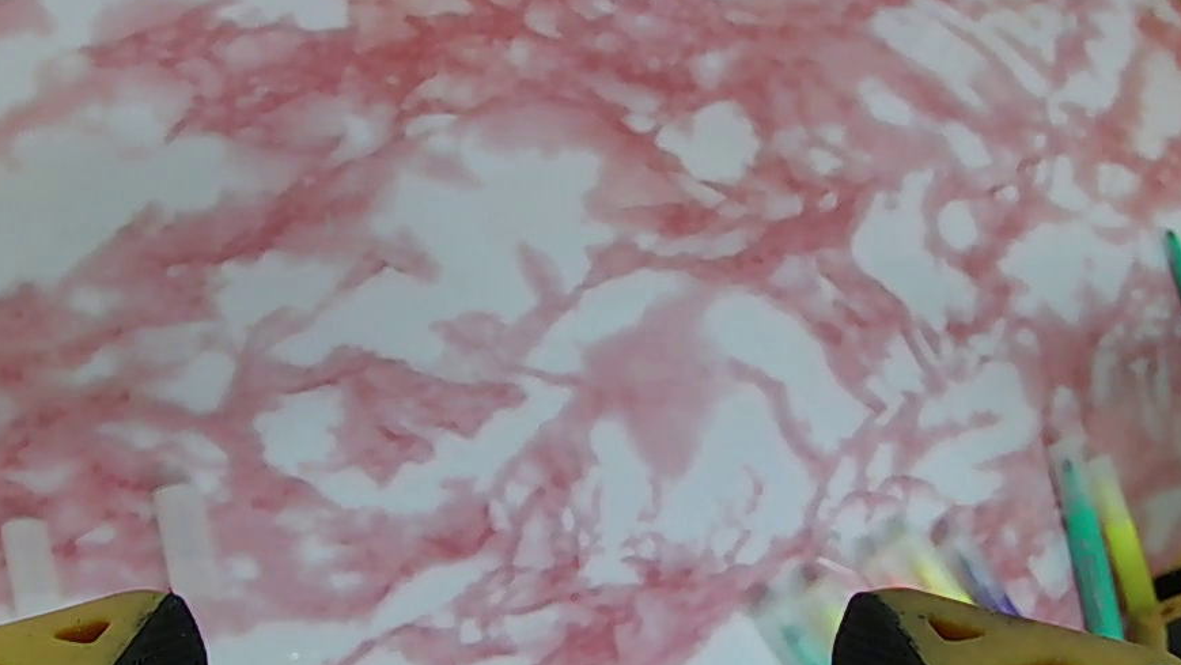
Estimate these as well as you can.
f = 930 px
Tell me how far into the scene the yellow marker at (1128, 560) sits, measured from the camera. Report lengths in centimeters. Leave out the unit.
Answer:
32.6
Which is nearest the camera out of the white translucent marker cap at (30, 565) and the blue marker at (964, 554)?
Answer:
white translucent marker cap
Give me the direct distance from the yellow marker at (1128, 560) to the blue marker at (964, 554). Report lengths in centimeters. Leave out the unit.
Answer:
10.6
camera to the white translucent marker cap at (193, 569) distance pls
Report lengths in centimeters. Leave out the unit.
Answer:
24.3
